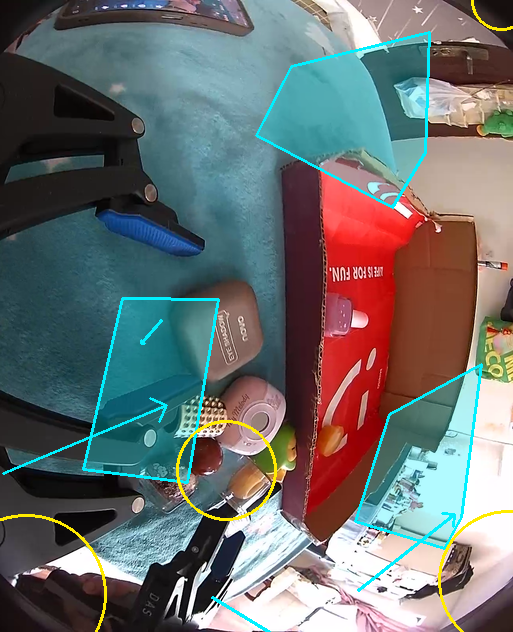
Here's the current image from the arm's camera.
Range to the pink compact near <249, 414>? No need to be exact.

approx. 14 centimetres

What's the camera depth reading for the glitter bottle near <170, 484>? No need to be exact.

approx. 10 centimetres

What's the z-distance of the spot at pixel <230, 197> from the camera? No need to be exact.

approx. 13 centimetres

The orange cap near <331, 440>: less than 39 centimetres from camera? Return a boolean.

true

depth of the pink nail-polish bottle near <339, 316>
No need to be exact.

approx. 19 centimetres

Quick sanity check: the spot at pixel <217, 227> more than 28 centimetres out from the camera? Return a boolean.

false

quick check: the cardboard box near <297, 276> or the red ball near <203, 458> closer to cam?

the red ball

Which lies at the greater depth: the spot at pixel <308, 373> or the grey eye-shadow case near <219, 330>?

the spot at pixel <308, 373>

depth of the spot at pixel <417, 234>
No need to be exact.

approx. 30 centimetres

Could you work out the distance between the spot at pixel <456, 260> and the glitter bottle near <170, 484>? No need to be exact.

approx. 40 centimetres

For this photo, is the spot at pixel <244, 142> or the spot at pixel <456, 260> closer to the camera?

the spot at pixel <244, 142>

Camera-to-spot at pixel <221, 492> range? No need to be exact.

approx. 16 centimetres

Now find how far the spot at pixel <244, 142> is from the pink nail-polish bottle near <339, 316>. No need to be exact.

approx. 15 centimetres

